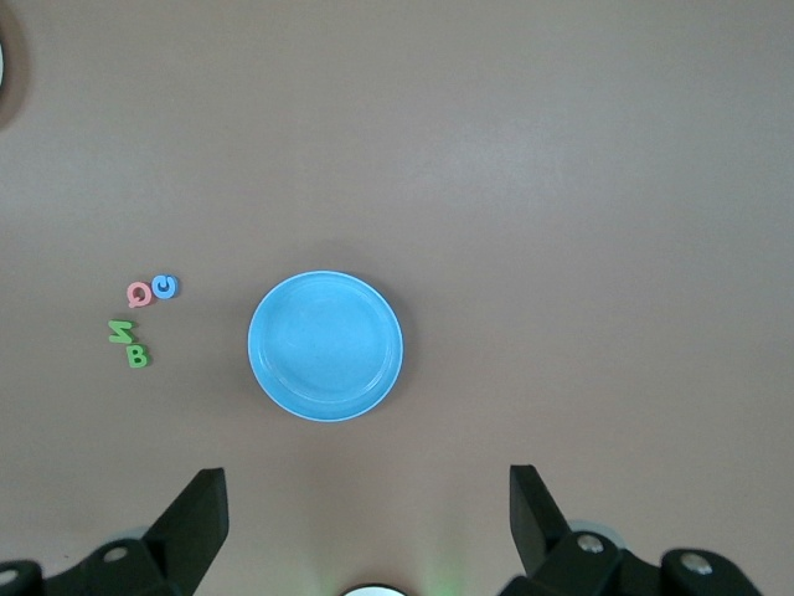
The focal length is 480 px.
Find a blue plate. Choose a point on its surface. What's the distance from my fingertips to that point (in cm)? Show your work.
Where the fingertips would meet: pixel (368, 475), depth ≈ 16.4 cm
Blue plate: pixel (324, 332), depth ≈ 63.0 cm
Ahead = object depth − fingertip depth = 63.0 − 16.4 = 46.6 cm
Right of the fingertips ≈ -8.8 cm
Down from the fingertips ≈ -1.8 cm
Total distance = √(ahead² + right² + down²) = √(46.6² + (-8.8)² + (-1.8)²) = 47.5 cm
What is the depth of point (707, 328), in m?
0.611
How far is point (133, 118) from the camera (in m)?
0.600
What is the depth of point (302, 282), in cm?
60.9
